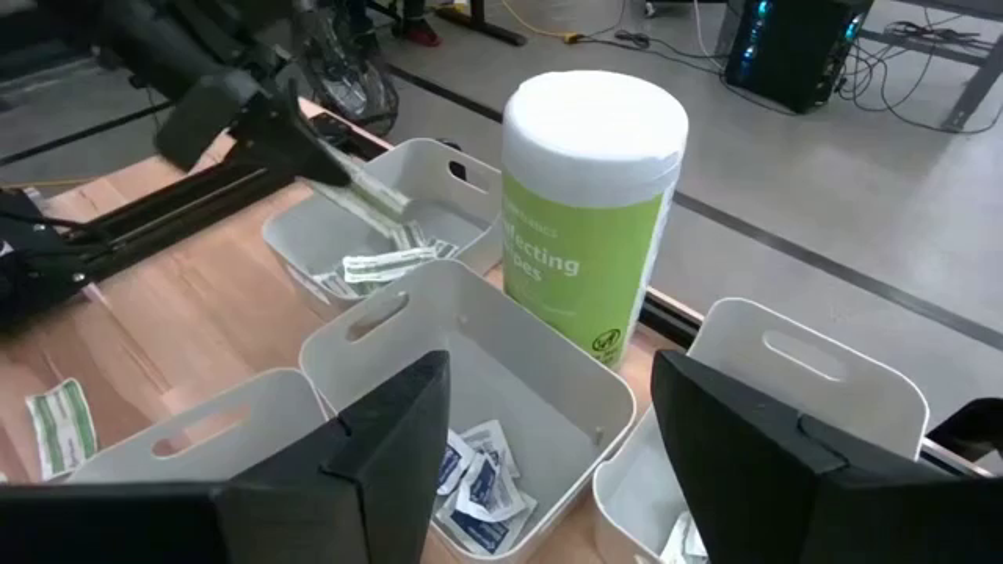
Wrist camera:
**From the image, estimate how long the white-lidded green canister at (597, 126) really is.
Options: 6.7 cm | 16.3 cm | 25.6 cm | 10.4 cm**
16.3 cm

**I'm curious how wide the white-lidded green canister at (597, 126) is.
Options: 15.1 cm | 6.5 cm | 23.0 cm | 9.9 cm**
9.9 cm

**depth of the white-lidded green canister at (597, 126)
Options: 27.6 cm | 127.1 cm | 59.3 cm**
27.6 cm

